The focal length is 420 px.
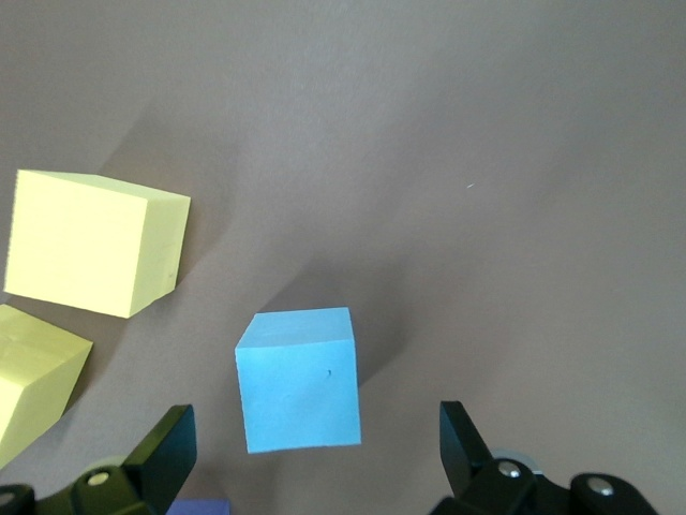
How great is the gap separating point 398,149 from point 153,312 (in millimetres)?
182

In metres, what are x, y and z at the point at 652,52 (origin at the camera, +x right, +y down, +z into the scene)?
(0.181, -0.122, 0.243)

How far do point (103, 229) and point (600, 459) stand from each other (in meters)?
0.342

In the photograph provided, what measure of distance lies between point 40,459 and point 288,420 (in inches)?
7.45

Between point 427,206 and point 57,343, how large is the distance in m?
0.240

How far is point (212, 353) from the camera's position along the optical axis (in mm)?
266

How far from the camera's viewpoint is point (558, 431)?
0.282 m

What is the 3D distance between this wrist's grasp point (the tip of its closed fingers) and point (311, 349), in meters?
0.048

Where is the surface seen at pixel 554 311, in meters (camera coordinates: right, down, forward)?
(0.136, 0.034, 0.268)

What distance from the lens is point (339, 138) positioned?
0.247 meters

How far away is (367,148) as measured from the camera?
24.8 centimetres

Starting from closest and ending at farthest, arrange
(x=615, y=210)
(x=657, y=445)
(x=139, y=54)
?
(x=139, y=54) < (x=615, y=210) < (x=657, y=445)

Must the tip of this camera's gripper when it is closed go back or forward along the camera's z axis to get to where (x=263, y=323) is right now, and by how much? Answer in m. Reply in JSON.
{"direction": "forward", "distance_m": 0.080}

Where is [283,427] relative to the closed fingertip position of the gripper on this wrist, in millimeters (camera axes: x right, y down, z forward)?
(-21, 28, 52)

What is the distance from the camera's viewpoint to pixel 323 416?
0.705 ft

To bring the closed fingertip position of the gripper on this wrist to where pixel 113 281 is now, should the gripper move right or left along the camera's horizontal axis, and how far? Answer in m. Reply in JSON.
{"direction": "left", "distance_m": 0.100}

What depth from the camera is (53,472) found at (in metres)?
0.275

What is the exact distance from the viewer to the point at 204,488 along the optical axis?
281mm

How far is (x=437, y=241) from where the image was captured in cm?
25.8

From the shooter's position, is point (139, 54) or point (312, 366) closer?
point (312, 366)

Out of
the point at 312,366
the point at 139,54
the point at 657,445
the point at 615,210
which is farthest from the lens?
the point at 657,445

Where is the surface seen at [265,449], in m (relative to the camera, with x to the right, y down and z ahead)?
(-0.042, 0.100, 0.218)

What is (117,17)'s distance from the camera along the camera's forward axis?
0.232m

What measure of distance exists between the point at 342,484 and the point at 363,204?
19.1cm

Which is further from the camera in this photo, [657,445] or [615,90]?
[657,445]

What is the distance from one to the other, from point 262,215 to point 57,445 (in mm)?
206

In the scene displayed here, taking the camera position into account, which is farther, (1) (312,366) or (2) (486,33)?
(2) (486,33)
